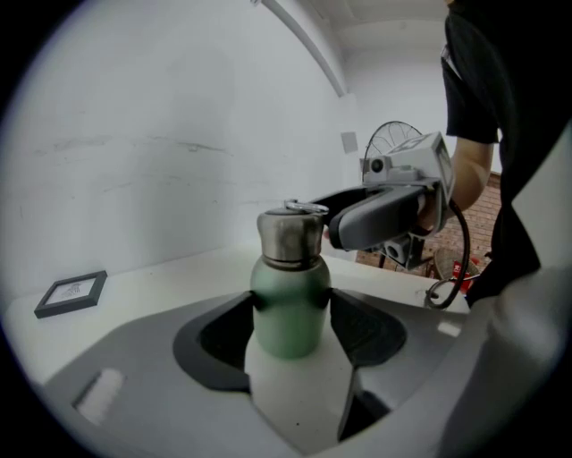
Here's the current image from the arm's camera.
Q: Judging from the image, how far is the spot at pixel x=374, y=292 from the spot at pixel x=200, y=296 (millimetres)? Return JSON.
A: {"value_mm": 293}
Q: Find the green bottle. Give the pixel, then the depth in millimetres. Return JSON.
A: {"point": [289, 309], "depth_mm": 76}
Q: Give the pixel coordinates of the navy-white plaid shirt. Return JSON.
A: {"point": null}
